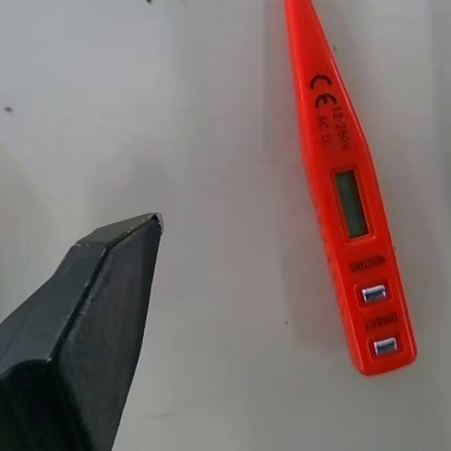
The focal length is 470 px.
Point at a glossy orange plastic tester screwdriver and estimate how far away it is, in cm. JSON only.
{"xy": [346, 184], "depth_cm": 12.0}
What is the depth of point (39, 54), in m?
0.113
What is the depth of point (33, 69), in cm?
11.4
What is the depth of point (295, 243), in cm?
12.3
